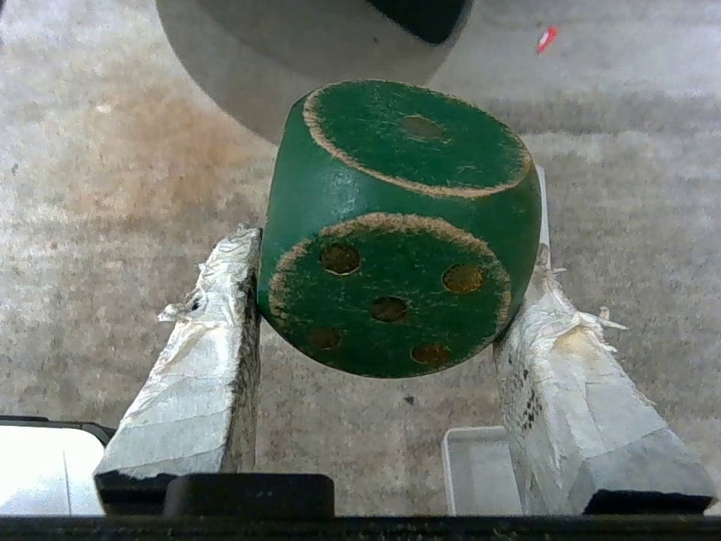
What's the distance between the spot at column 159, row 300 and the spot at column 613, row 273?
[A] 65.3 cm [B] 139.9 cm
[A] 65.3 cm
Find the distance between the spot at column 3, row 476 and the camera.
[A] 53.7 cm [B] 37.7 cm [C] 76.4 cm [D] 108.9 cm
[B] 37.7 cm
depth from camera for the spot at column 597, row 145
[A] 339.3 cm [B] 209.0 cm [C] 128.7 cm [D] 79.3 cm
[D] 79.3 cm
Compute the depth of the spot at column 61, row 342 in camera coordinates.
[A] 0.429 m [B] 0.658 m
[B] 0.658 m
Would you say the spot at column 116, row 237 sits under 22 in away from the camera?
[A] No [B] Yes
[A] No
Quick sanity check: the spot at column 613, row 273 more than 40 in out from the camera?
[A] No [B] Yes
[A] No
